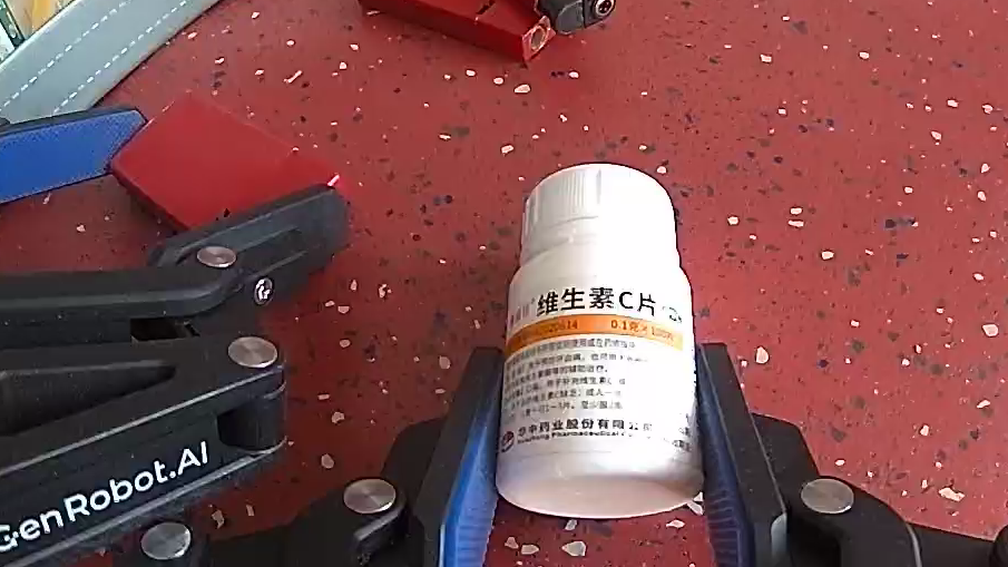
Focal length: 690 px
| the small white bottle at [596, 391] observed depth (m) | 0.094 |
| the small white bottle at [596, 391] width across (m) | 0.029 |
